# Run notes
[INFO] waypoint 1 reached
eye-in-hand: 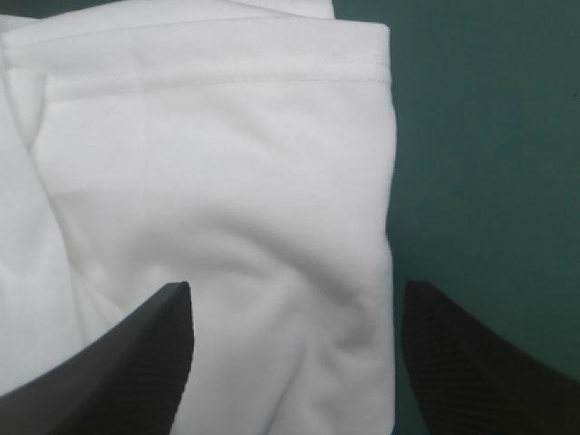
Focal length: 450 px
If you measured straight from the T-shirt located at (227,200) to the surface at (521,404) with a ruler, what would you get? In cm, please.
13.7 centimetres
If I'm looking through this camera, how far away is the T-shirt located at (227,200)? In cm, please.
18.6 centimetres
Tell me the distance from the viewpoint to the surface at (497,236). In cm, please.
18.3 centimetres
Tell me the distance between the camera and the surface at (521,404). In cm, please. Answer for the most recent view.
6.6 centimetres
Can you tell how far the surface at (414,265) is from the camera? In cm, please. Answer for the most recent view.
18.6 centimetres
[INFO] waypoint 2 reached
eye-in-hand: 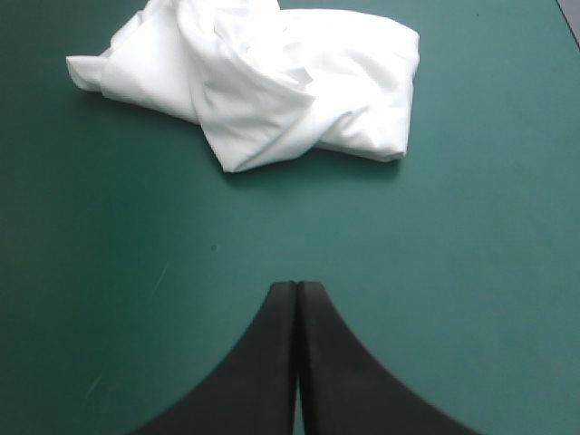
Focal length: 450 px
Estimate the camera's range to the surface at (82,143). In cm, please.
38.9 centimetres
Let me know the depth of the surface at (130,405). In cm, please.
27.4 centimetres
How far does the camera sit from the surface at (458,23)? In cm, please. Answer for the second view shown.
47.3 centimetres
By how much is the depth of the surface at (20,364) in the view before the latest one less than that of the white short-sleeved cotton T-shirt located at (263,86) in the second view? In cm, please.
14.6 centimetres
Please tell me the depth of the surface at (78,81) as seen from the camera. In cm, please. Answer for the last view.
41.4 centimetres
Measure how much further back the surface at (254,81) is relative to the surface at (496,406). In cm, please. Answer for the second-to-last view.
11.9 centimetres
